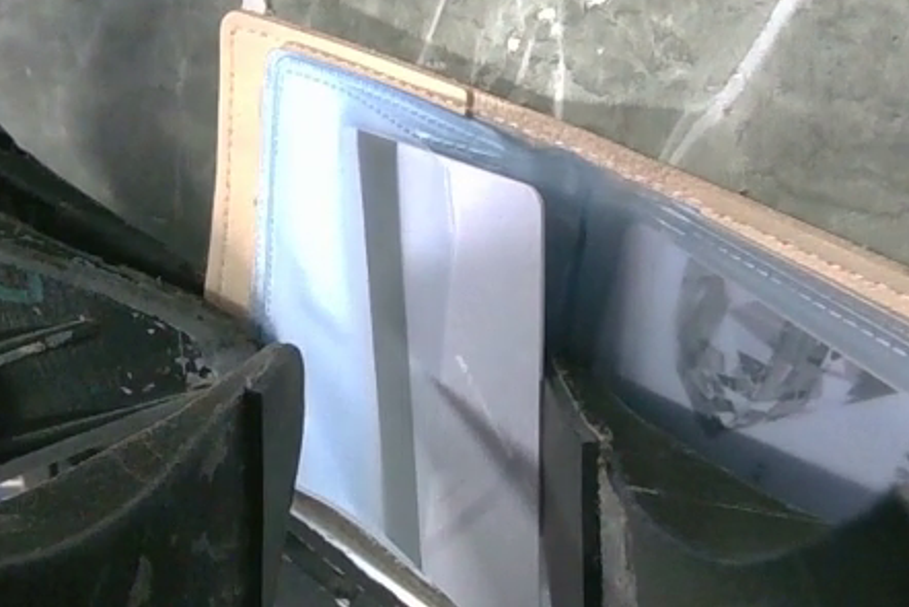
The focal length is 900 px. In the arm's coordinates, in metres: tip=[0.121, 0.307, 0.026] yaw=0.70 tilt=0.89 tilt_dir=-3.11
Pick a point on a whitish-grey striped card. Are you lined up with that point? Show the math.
Whitish-grey striped card: pixel (449, 328)
Spot straight below the gripper: (450, 357)
Error right in the picture: about 0.000 m
Error up in the picture: about 0.005 m
Picture right, in the arm's axes = (cos(yaw), sin(yaw)) = (cos(0.70), sin(0.70)) = (0.765, 0.644)
Picture up, in the arm's axes = (-sin(yaw), cos(yaw)) = (-0.644, 0.765)
Move = error right * picture right + error up * picture up = 0.000 * (0.765, 0.644) + 0.005 * (-0.644, 0.765) = (-0.003, 0.004) m
New position = tip + move = (0.121, 0.307) + (-0.003, 0.004) = (0.118, 0.311) m
Length of the move = sqrt((-0.003)^2 + 0.004^2) = 0.005 m
Lined up (within 0.02 m)? 0.005 < 0.02, so yes
